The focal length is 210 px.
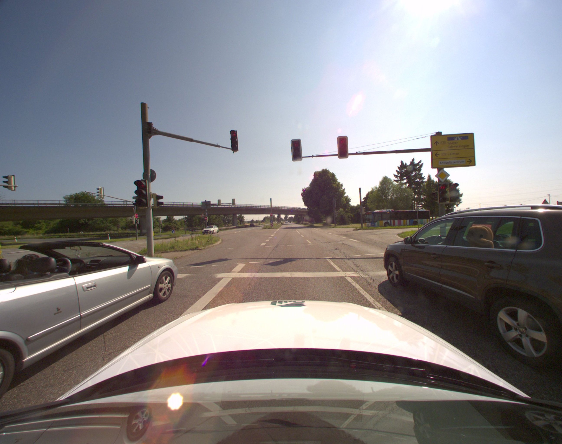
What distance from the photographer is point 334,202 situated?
44677mm

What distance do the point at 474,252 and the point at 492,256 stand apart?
21 cm

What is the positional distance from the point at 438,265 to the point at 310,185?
5600cm

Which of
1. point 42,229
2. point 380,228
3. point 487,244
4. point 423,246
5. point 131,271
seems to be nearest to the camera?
point 487,244

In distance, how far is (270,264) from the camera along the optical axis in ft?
24.3

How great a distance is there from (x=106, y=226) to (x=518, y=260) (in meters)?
96.6

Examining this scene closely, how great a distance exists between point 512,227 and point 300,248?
9502 mm

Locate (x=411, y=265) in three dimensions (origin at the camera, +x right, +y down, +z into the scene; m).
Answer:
(2.46, 0.85, 4.08)

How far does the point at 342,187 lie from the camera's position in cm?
5333

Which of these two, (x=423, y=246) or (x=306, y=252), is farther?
(x=306, y=252)

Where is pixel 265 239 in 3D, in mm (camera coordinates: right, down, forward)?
(-1724, 1601, 18151)

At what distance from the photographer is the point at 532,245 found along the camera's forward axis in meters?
2.19

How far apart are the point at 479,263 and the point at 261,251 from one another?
29.2 ft

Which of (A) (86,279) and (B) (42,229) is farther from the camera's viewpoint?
(B) (42,229)

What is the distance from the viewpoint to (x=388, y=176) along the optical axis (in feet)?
157

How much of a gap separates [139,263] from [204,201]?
141 ft

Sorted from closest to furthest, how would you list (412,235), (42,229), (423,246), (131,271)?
(131,271), (423,246), (412,235), (42,229)

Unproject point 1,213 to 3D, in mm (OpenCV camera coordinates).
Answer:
(-47943, -1304, 35557)

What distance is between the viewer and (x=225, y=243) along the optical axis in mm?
15691

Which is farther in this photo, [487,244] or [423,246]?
[423,246]

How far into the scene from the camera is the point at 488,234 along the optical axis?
2.73 m

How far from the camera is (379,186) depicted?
4733 centimetres

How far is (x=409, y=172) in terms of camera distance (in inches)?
2370
